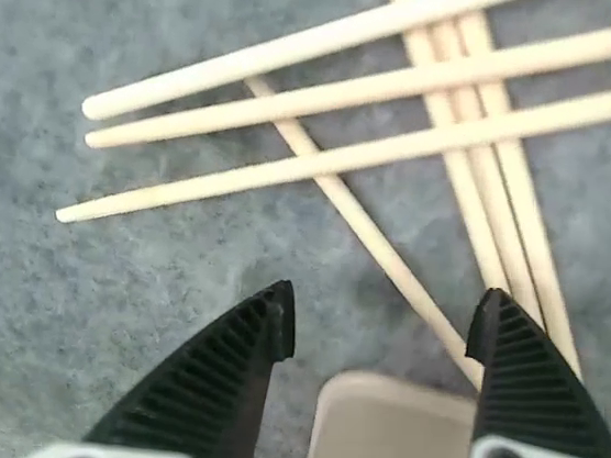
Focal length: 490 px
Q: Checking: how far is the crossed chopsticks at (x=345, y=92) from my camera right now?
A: The depth is 0.113 meters.
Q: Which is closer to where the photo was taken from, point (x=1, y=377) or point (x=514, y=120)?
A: Point (x=514, y=120) sits closer.
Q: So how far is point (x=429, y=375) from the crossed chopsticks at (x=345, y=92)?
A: That's roughly 0.093 meters.
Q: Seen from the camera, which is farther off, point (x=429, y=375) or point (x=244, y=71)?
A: I think point (x=429, y=375).
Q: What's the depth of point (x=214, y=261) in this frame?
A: Close to 0.154 meters.
